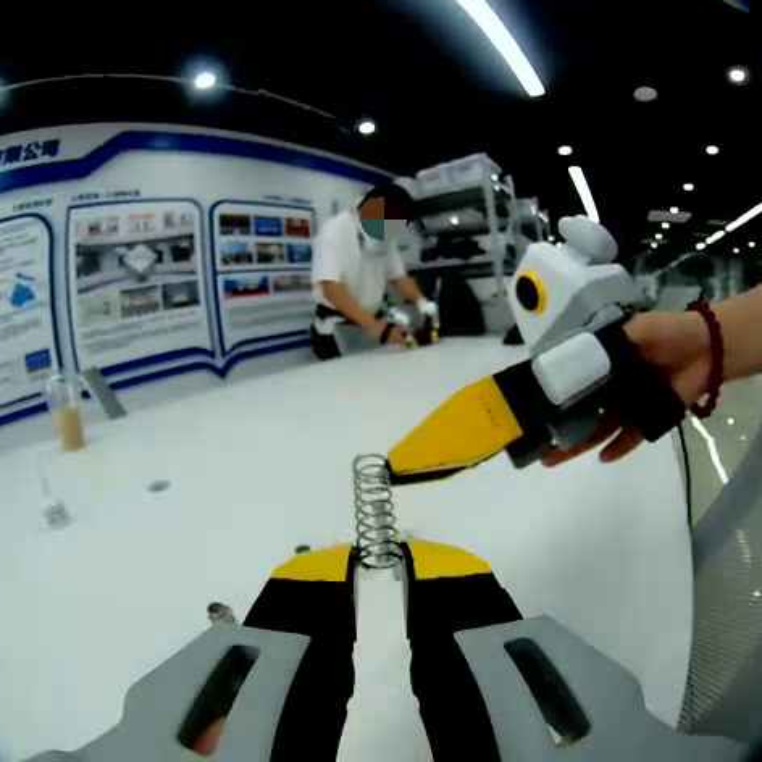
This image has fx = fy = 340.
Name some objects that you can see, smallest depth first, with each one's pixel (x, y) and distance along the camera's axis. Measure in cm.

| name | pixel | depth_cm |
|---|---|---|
| small white plastic object | [567, 370] | 11.8 |
| small metal cylinder | [218, 612] | 14.8 |
| small white plastic object | [590, 239] | 16.1 |
| blue white poster | [136, 294] | 169.6 |
| metal storage shelf | [475, 197] | 224.3 |
| blue white poster | [262, 257] | 235.9 |

